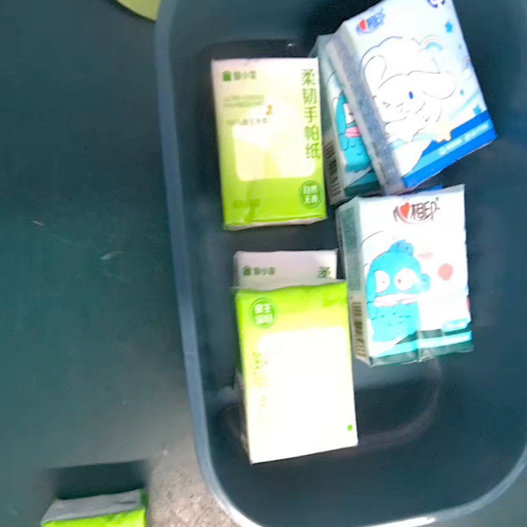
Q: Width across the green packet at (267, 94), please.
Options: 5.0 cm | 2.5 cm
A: 5.0 cm
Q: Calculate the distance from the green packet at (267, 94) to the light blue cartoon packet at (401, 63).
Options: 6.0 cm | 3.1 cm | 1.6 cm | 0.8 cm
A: 6.0 cm
